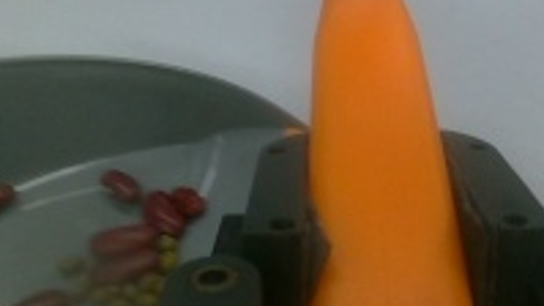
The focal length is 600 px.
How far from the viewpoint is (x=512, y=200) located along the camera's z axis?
81 mm

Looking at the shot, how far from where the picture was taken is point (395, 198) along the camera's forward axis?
0.09 meters

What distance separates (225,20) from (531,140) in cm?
12.3

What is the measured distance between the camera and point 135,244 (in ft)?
0.54

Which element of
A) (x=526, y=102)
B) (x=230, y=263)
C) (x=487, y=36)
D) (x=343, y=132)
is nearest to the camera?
(x=230, y=263)

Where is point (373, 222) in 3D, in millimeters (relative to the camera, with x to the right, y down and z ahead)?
(15, 10, 86)

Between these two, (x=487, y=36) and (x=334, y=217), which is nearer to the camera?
(x=334, y=217)

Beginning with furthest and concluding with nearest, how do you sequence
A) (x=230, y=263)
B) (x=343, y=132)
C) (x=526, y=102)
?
(x=526, y=102)
(x=343, y=132)
(x=230, y=263)

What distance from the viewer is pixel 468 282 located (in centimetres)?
8.1

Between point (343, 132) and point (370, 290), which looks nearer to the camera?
point (370, 290)

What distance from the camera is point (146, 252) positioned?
162 millimetres

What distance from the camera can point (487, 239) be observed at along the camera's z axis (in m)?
0.08

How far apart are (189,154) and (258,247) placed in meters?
0.11

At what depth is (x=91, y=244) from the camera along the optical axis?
164 mm

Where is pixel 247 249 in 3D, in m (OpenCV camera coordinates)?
(-0.003, 0.013, 0.079)

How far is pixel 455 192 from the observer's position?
0.294 feet

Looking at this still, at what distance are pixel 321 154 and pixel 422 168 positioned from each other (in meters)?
0.02

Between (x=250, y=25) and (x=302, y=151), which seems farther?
(x=250, y=25)

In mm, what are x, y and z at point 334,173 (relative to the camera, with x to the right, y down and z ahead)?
(10, 3, 93)

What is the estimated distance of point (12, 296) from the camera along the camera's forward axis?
154 mm

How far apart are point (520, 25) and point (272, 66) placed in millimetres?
102

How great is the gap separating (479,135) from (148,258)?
4.31 inches

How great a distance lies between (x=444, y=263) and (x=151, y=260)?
0.10 metres
